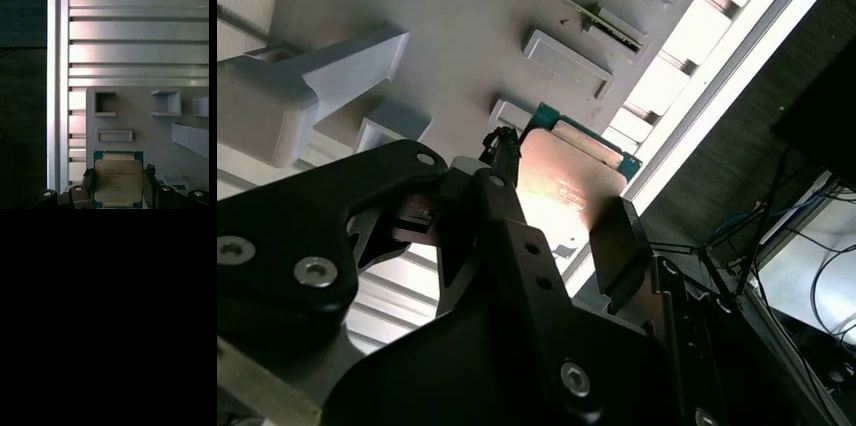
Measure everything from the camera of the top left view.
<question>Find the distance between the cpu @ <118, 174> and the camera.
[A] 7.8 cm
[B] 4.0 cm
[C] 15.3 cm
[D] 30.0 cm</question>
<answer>C</answer>
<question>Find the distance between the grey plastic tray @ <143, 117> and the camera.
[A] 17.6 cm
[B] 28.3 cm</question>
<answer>B</answer>
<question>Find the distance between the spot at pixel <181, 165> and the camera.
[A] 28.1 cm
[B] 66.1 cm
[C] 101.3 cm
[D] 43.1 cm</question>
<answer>A</answer>
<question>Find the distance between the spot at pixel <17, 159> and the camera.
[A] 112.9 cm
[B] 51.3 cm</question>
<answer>A</answer>
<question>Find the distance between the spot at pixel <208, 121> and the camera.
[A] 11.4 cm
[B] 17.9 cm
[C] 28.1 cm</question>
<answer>C</answer>
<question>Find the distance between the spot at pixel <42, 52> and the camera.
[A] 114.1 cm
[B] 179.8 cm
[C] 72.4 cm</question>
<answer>A</answer>
